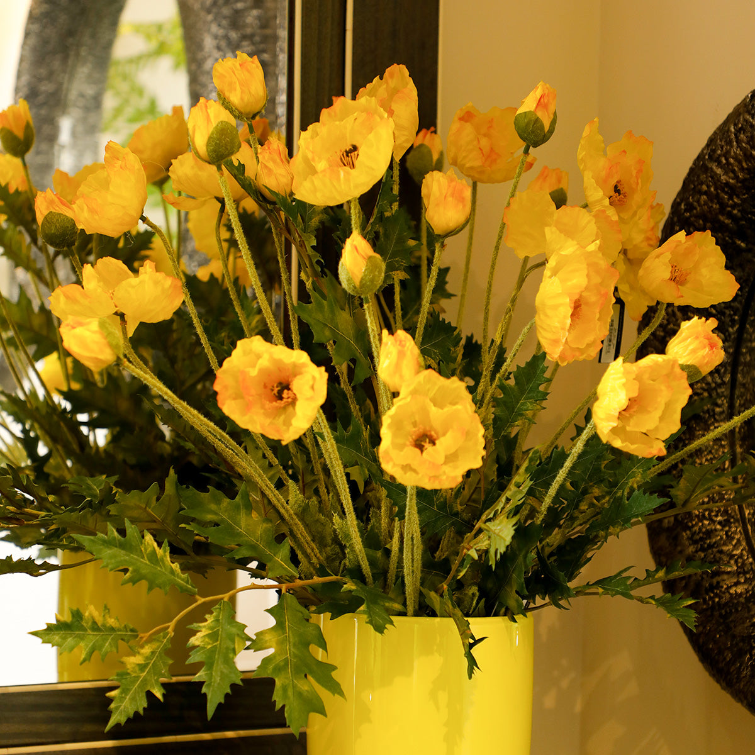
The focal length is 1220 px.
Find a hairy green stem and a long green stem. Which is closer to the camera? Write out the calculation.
Hairy green stem: pixel (497, 248), depth: about 115.0 cm
Long green stem: pixel (223, 449), depth: about 100.1 cm
Depths: 100.1 < 115.0
Answer: long green stem
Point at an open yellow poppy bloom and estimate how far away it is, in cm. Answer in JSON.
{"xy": [431, 433], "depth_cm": 85.7}
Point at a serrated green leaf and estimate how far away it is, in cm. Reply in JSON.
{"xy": [295, 662], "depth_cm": 94.5}
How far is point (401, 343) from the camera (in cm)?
86.4
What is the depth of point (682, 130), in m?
1.368
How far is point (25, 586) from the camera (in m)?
1.259
